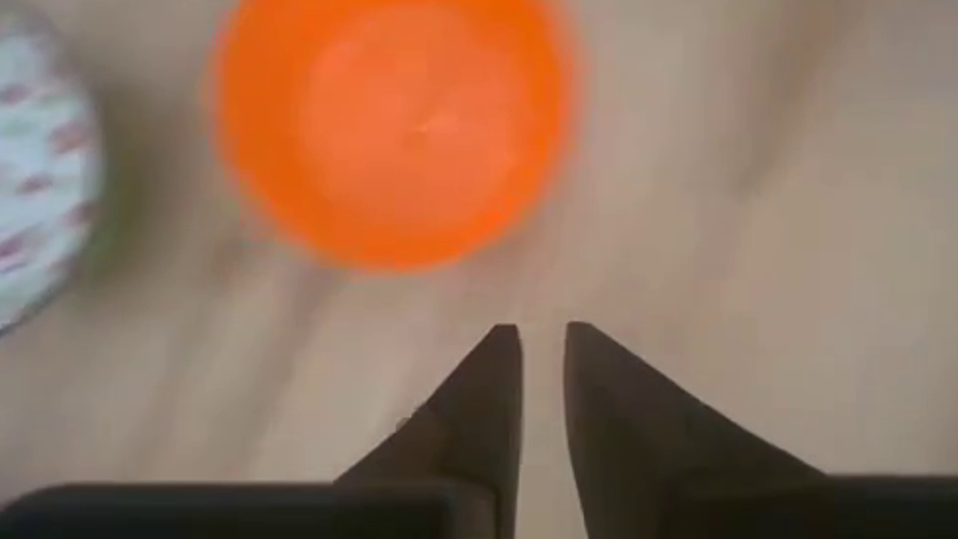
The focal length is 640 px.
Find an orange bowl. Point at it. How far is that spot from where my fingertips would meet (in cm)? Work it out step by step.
Where the fingertips would meet: pixel (547, 352), depth ≈ 10.9 cm
Orange bowl: pixel (396, 83), depth ≈ 24.2 cm
Ahead = object depth - fingertip depth = 24.2 - 10.9 = 13.3 cm
Right of the fingertips ≈ -4.5 cm
Down from the fingertips ≈ -8.0 cm
Distance = sqrt(ahead^2 + right^2 + down^2) = sqrt(13.3^2 + (-4.5)^2 + (-8.0)^2) = 16.2 cm
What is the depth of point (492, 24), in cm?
23.5
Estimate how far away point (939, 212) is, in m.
0.232
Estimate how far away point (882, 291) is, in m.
0.233
